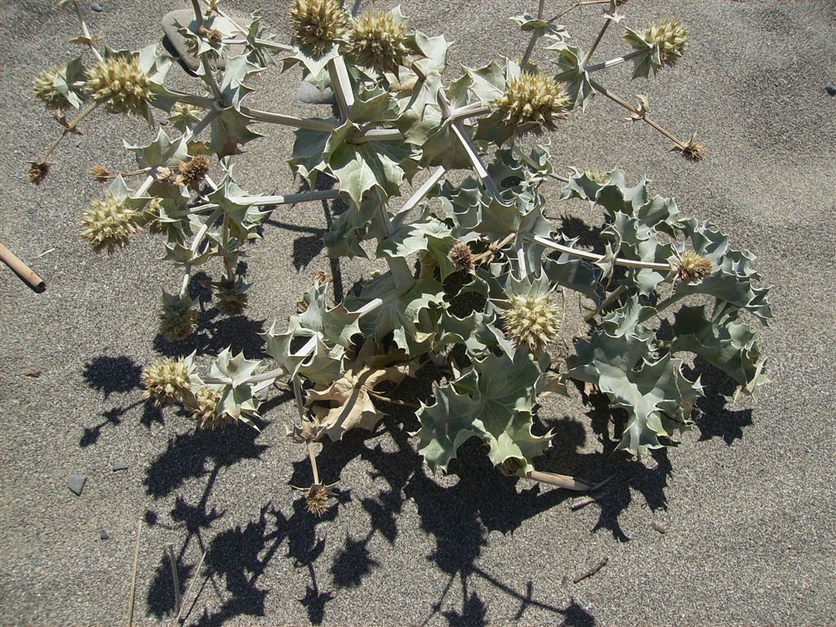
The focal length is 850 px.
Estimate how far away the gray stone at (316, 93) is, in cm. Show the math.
Edge pixels: (298, 90), (334, 100)
Actual size ≈ 2.7 cm
Size in the image = √((334 - 298)² + (100 - 90)²) = 37 px
Depth = focal length × actual size / size in the image = 850 × 2.7 / 37 = 62.0 cm
